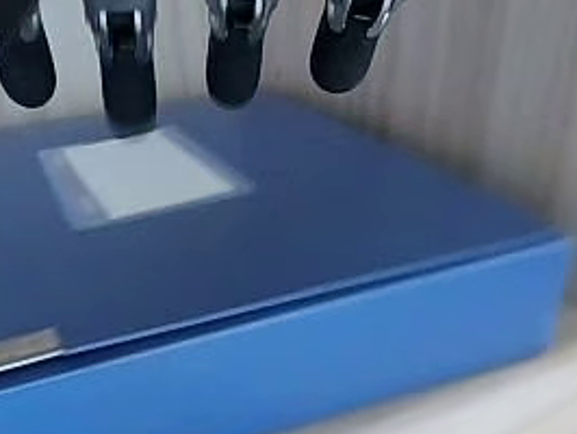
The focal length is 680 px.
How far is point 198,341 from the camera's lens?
17.1 centimetres

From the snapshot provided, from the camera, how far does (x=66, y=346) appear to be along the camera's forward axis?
0.537 ft

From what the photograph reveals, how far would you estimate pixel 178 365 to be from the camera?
170mm

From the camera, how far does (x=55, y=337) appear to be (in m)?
0.167

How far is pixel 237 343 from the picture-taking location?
0.177 m
